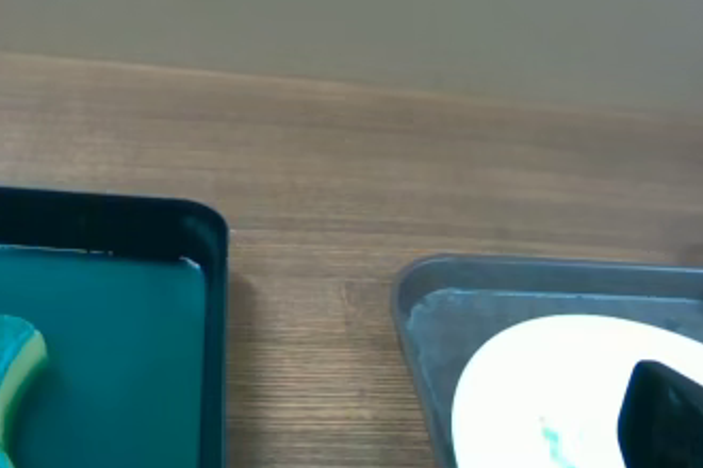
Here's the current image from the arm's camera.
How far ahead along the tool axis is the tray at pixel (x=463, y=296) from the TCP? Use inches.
About 9.5 in.
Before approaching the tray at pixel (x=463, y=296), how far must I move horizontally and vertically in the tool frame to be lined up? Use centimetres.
10.3 cm right, 16.7 cm down.
